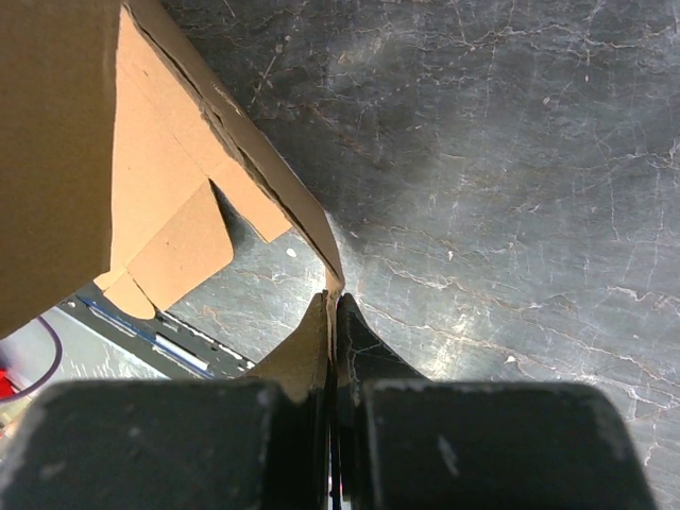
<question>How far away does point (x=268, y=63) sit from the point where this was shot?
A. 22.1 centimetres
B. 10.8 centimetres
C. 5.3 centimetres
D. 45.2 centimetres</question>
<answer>A</answer>
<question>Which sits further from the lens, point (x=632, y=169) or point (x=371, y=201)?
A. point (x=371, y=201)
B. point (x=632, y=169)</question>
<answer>A</answer>
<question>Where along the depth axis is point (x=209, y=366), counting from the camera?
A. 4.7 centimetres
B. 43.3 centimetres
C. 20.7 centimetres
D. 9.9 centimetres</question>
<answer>B</answer>
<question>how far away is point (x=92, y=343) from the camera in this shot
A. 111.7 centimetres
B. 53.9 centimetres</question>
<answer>B</answer>
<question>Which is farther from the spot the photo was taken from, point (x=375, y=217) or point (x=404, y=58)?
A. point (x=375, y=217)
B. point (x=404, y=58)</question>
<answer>A</answer>
